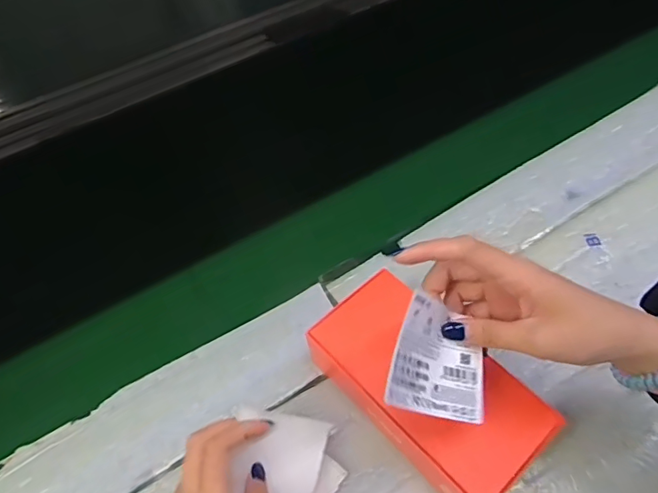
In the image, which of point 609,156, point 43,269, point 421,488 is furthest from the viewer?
point 43,269

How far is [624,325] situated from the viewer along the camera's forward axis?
29.3cm

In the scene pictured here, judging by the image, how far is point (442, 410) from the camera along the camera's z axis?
12.17 inches

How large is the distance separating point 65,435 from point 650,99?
0.741 metres

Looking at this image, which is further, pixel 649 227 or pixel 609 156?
pixel 609 156

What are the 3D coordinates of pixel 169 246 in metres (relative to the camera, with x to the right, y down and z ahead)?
(-0.284, 0.001, 0.906)

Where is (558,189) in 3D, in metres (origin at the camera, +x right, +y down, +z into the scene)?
(0.254, -0.063, 0.551)

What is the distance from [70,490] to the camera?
40.2cm

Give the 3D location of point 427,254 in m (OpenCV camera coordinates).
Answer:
(0.059, 0.005, 0.300)

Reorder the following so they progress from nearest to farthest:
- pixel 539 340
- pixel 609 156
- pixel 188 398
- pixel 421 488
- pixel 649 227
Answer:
1. pixel 539 340
2. pixel 421 488
3. pixel 188 398
4. pixel 649 227
5. pixel 609 156

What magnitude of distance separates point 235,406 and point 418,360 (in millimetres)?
192

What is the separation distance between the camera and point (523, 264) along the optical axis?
29.8cm

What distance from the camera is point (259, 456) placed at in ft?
1.229

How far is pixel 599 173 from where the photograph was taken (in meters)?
0.561

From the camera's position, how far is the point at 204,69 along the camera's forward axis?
2.787 feet

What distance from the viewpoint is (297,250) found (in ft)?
3.095

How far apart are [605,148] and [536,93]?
506mm

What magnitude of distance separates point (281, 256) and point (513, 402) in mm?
621

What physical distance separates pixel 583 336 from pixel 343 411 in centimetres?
21.3

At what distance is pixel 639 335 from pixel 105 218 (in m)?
0.800

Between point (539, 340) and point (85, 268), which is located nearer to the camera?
point (539, 340)

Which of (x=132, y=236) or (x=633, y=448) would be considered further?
(x=132, y=236)

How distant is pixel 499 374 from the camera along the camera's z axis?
373 millimetres
